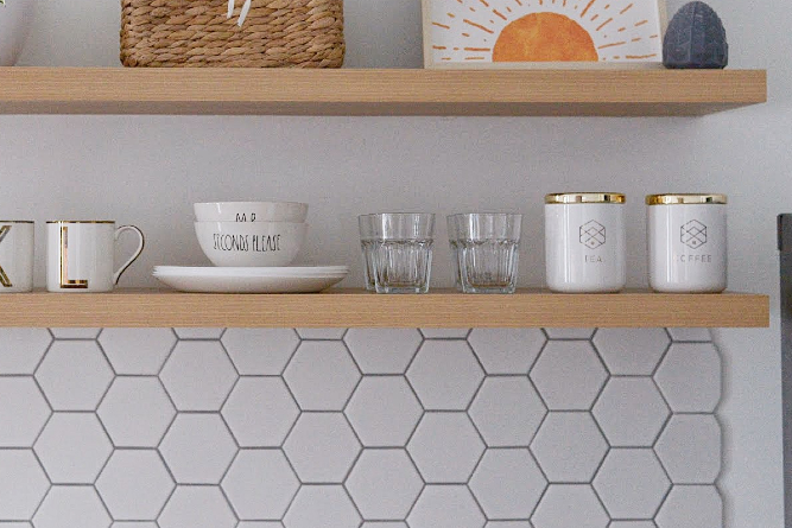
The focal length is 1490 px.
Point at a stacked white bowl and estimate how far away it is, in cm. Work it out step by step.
Location: (251, 231)
Edge pixels: (197, 231), (306, 233)
Apparent span = √((306 − 197)² + (233 − 231)²) = 109 px
True span ≈ 13.2 cm
Depth = focal length × true span ÷ apparent span = 1490 × 13.2 ÷ 109 = 180.4 cm
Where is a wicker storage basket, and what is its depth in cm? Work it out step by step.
Location: (217, 2)
Edge pixels: (122, 5), (341, 5)
Apparent span = 341 − 122 = 219 px
True span ≈ 26.7 cm
Depth = focal length × true span ÷ apparent span = 1490 × 26.7 ÷ 219 = 181.7 cm
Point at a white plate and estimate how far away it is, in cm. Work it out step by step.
Location: (249, 279)
Edge pixels: (152, 274), (347, 274)
Apparent span = 347 − 152 = 195 px
True span ≈ 23.2 cm
Depth = focal length × true span ÷ apparent span = 1490 × 23.2 ÷ 195 = 177.3 cm
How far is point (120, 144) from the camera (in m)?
1.97
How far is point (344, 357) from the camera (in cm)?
195.2
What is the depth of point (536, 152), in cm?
198.2
